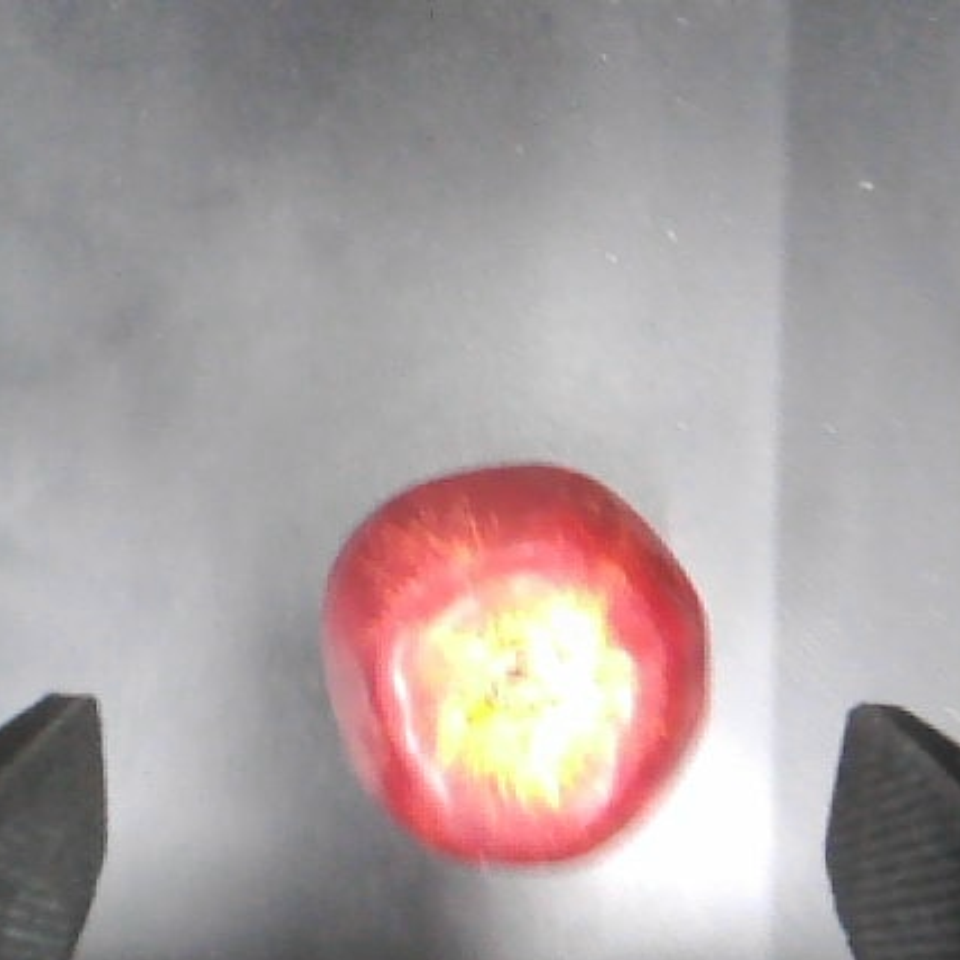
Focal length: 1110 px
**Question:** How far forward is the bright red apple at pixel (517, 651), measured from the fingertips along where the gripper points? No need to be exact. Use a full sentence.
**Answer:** Looking down the gripper's axis, the fingertips are behind the bright red apple at pixel (517, 651) by 2 inches.

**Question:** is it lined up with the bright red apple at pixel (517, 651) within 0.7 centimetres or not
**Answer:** no

